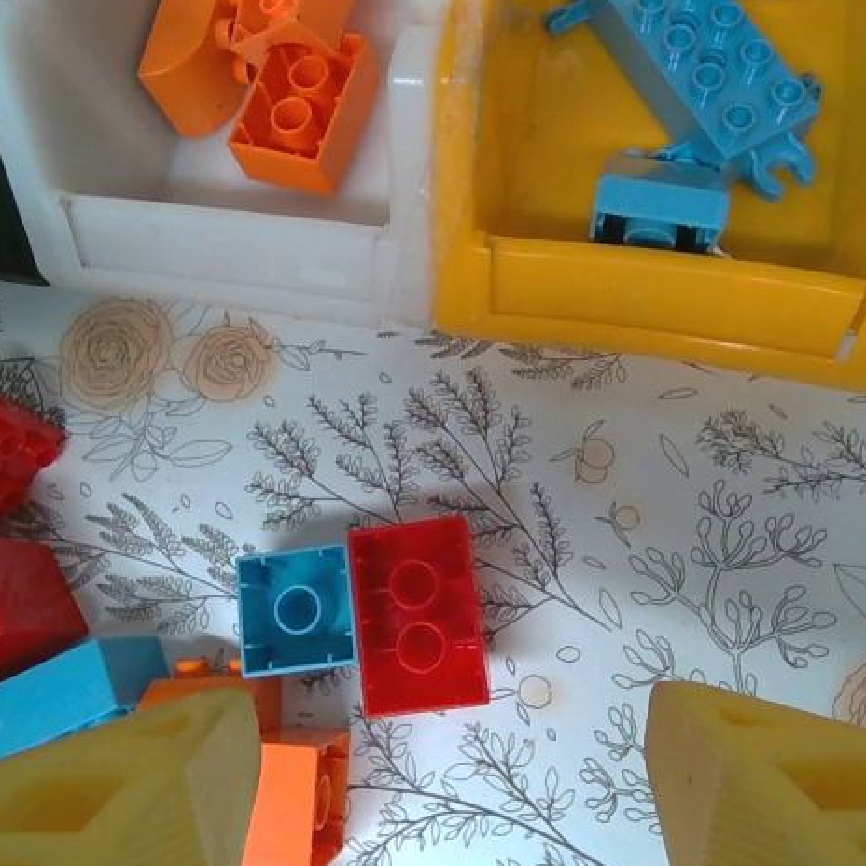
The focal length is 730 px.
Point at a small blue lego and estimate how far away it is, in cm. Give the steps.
Pixel: (295, 592)
Endpoints: (289, 553), (301, 670)
Span in the image = sqrt((301 - 289)^2 + (670 - 553)^2) = 118 px
True span ≈ 3.1 cm
Depth = focal length * true span / span in the image = 730 * 3.1 / 118 = 19.2 cm
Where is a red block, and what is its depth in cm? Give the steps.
Pixel: (424, 657)
Endpoints: (408, 525), (428, 709)
Span in the image = sqrt((428 - 408)^2 + (709 - 525)^2) = 185 px
True span ≈ 4.6 cm
Depth = focal length * true span / span in the image = 730 * 4.6 / 185 = 18.2 cm
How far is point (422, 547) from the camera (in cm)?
19.2
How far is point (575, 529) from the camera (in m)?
0.209
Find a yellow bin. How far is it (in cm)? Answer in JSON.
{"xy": [831, 292], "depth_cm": 17.2}
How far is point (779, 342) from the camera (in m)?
0.181
